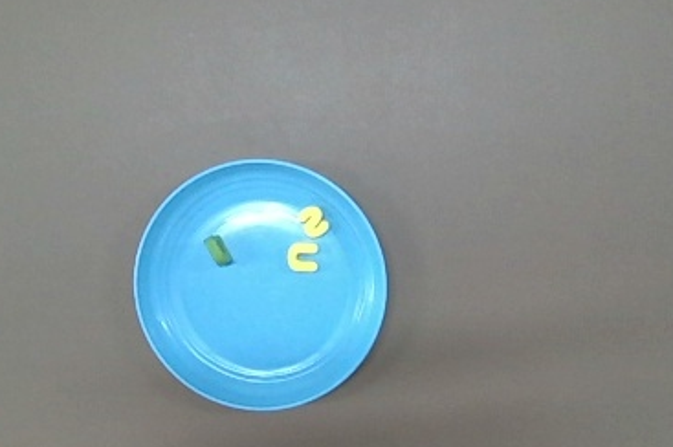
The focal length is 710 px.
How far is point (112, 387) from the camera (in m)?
0.590
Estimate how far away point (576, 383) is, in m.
0.580
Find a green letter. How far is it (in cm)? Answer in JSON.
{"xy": [217, 250], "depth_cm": 56.0}
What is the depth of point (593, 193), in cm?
56.0
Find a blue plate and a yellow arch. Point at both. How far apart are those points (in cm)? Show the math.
Blue plate: at (235, 339), depth ≈ 57.4 cm
Yellow arch: at (305, 257), depth ≈ 56.3 cm
Difference in the image plane ≈ 8.7 cm
Depth difference = 57.4 - 56.3 = 1.1 cm
Distance = sqrt(difference in the image plane^2 + depth difference^2) = sqrt(8.7^2 + 1.1^2) = 8.8 cm
